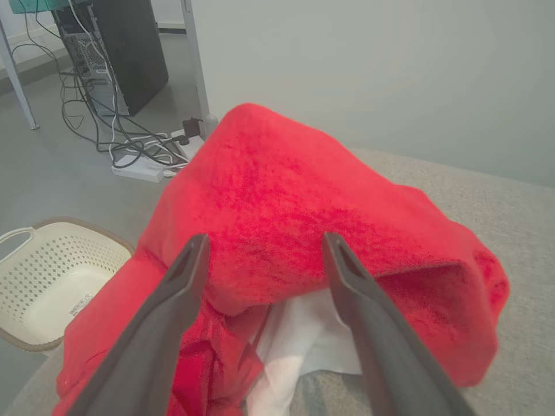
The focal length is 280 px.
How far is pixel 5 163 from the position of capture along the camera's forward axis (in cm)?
113.0

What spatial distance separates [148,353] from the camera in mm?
60

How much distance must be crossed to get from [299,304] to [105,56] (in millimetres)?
1385

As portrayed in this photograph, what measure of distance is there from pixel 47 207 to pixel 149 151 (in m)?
0.393

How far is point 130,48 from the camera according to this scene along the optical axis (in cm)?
133.0

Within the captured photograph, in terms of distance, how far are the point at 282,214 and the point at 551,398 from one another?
196mm

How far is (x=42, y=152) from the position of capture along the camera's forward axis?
1.182 metres

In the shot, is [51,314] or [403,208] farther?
[51,314]

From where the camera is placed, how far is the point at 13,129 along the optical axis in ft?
4.436

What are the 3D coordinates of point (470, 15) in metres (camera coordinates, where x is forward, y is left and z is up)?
(0.446, -0.301, 0.301)

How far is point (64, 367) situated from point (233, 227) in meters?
0.172

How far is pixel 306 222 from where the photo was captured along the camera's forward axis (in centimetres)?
10.9

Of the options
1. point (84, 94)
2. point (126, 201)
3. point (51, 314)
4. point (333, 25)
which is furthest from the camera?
point (84, 94)

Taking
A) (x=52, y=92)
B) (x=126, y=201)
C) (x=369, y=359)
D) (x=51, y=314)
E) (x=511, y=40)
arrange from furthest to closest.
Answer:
(x=52, y=92), (x=126, y=201), (x=51, y=314), (x=511, y=40), (x=369, y=359)

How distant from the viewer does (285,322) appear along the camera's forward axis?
163 mm

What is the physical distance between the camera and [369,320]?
69 millimetres

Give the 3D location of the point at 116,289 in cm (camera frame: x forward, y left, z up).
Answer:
(19.7, 11.5, -5.8)

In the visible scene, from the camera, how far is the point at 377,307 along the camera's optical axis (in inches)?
2.79

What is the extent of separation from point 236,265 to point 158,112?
1.547 meters

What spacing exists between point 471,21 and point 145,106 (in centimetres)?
145.7

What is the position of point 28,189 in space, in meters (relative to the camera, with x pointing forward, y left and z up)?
(0.996, 0.909, 0.070)

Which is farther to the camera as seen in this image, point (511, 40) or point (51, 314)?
point (51, 314)

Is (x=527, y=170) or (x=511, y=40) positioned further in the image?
(x=527, y=170)
